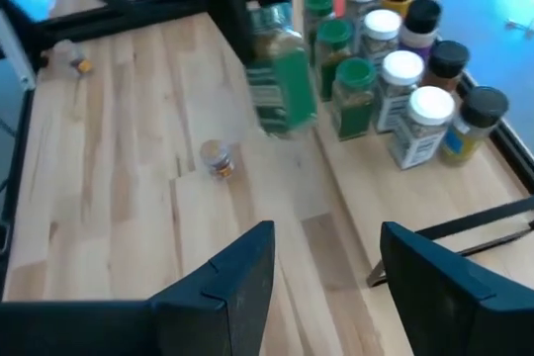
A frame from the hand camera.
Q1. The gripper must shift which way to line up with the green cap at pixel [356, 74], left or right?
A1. right

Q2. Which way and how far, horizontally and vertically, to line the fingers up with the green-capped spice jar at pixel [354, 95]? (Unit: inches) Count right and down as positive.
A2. [+2.1, -0.6]

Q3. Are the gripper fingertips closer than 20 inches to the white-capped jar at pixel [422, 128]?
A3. yes

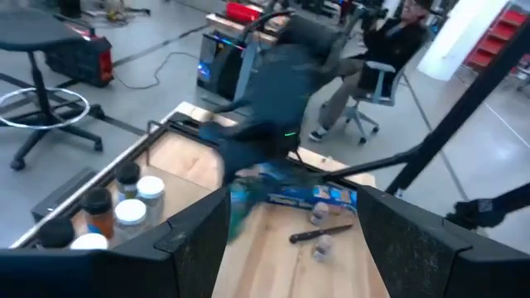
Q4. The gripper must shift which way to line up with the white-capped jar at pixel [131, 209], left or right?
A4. left

